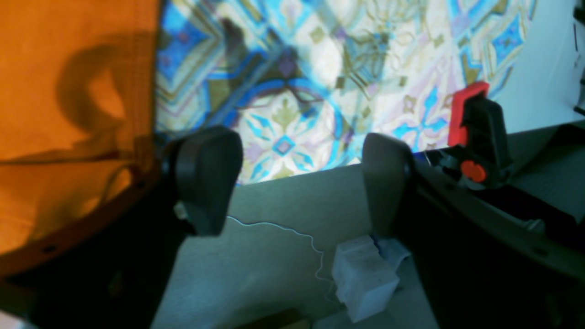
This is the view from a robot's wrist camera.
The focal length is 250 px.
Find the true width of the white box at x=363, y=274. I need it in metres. 0.411
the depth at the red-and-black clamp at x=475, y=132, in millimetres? 210
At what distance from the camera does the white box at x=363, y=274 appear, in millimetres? 1577
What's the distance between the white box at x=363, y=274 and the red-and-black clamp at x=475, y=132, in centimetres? 157.4
